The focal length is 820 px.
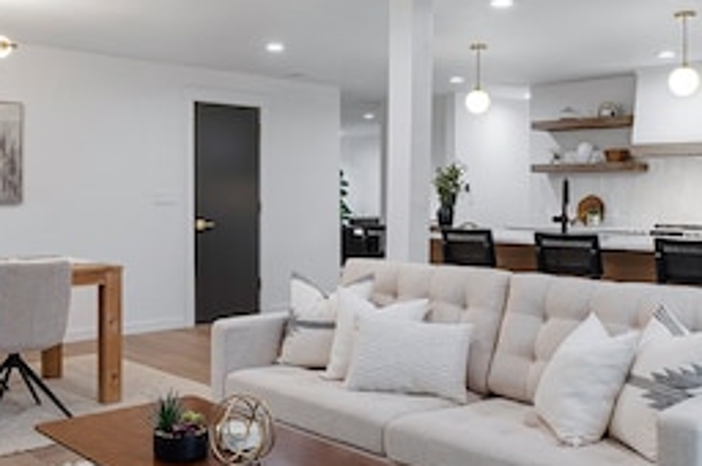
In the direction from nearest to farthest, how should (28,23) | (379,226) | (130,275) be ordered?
(28,23), (130,275), (379,226)

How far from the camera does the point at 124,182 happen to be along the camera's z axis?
7000mm

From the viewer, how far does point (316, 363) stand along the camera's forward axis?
3.58 m

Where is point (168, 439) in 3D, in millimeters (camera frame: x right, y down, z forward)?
(-535, 604, 2432)

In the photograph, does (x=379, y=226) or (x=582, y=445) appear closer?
(x=582, y=445)

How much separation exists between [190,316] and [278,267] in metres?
1.13

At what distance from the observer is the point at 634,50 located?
658 centimetres

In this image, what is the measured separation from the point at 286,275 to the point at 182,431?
19.2 ft

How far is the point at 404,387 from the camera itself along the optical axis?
3171 mm

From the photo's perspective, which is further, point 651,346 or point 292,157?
point 292,157

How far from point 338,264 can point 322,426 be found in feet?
18.8

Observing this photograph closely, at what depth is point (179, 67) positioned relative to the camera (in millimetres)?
7308

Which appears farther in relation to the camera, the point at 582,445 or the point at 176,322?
the point at 176,322

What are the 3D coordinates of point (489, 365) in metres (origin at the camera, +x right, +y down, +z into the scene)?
(0.54, 0.52, 3.24)

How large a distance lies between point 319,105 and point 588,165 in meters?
2.78

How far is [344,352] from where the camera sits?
340cm

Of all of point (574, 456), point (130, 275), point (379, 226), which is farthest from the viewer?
point (379, 226)

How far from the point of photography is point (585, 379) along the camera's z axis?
2.63 m

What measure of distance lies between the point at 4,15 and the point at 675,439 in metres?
4.81

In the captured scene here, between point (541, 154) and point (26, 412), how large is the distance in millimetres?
5976

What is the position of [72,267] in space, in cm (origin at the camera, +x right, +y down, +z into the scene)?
(-153, 18, 453)

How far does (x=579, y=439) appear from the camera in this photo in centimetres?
258

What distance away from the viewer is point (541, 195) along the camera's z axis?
864 centimetres
